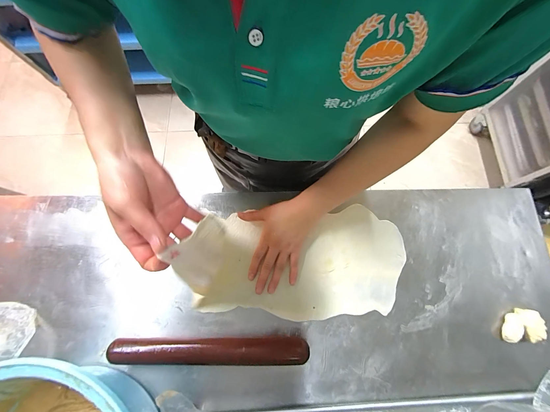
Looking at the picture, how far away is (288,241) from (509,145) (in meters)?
1.41

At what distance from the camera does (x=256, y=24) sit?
154mm

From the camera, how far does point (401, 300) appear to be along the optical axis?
0.43m

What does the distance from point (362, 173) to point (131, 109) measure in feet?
1.02

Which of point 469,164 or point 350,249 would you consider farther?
point 469,164

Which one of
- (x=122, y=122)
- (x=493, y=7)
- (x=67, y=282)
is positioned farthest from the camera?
(x=67, y=282)

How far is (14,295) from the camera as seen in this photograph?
47.0 cm

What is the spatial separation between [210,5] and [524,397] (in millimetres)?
570

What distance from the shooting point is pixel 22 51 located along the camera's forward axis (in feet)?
4.17

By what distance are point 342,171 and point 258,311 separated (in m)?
0.29

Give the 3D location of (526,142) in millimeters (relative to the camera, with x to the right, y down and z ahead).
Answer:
(1164, -294, 1134)

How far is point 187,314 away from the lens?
44.4 centimetres

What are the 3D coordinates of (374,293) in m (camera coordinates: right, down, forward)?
(0.176, 0.154, 0.434)

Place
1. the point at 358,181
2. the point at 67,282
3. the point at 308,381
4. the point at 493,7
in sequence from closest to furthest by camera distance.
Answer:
the point at 493,7
the point at 358,181
the point at 308,381
the point at 67,282

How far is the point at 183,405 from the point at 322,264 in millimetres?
301

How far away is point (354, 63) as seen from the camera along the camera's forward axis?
16.1cm

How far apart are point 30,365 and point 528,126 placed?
5.887 ft

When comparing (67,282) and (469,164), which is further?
(469,164)

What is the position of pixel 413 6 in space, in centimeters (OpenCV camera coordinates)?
(8.0, -11.5, 14.2)

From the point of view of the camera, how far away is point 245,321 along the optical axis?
1.454 ft

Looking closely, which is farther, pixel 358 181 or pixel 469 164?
pixel 469 164

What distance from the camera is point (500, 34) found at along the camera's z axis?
0.17 meters

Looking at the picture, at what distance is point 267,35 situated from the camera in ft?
0.52
